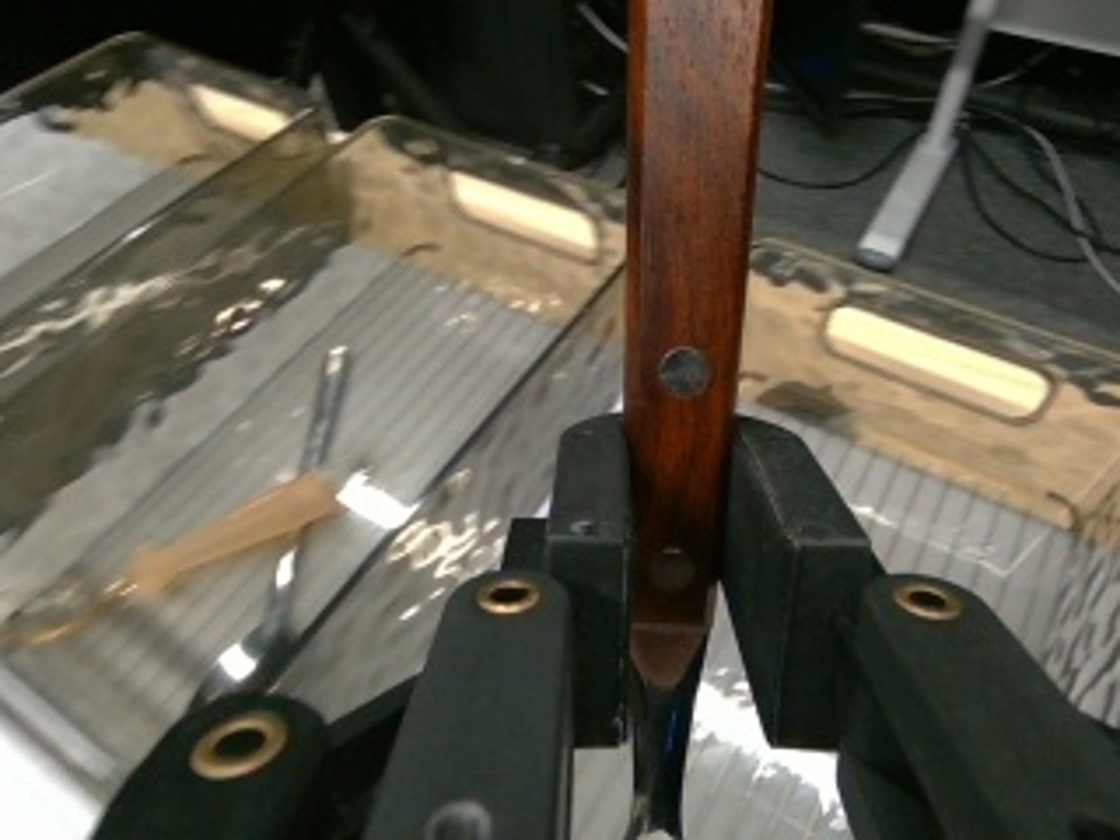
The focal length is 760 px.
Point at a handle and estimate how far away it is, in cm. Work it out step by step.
Location: (295, 502)
Opposite edges: (132, 580), (332, 488)
Apparent size = sqrt((332 - 132)**2 + (580 - 488)**2) = 220 px
Physical size ~ 7.9 cm
Depth = focal length * physical size / apparent size = 760 * 7.9 / 220 = 27.3 cm
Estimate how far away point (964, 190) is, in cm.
141.5
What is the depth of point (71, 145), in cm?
41.0
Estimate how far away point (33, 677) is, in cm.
27.2
